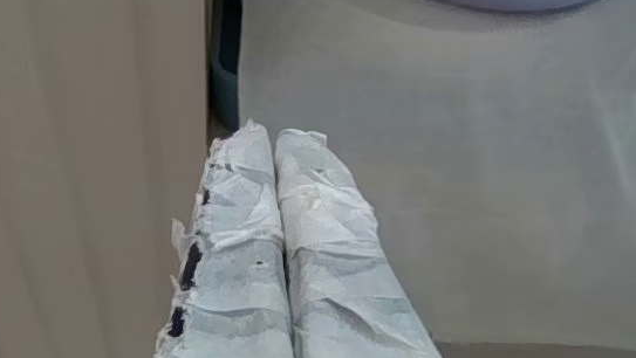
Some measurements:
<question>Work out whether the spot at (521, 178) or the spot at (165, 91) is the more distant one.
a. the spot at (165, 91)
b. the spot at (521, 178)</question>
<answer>b. the spot at (521, 178)</answer>
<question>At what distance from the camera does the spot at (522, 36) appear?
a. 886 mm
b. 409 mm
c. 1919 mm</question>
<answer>b. 409 mm</answer>
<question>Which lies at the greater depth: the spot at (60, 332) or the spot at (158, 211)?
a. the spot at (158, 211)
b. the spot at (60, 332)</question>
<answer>b. the spot at (60, 332)</answer>
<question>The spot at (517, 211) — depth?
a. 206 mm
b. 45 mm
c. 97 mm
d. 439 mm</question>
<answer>d. 439 mm</answer>
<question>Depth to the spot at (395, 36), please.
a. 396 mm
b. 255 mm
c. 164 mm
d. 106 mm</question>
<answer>a. 396 mm</answer>
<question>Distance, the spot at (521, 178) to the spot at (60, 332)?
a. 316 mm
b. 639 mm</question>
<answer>a. 316 mm</answer>
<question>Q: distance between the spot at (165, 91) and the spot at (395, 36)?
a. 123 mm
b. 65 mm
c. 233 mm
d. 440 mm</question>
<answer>a. 123 mm</answer>
